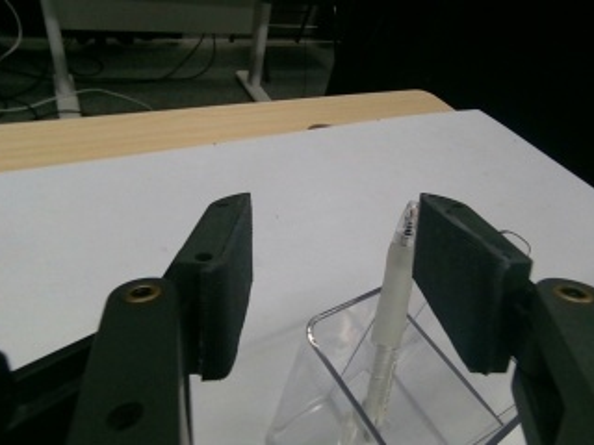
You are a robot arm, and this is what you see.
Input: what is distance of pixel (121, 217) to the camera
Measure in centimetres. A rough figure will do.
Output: 29 cm.
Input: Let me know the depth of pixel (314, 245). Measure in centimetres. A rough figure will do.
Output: 30 cm.
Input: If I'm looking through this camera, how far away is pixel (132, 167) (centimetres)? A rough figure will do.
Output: 33 cm.
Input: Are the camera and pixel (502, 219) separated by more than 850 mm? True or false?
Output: False.
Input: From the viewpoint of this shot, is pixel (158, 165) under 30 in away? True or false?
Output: True.
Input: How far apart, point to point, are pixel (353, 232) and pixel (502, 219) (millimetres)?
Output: 163 mm.
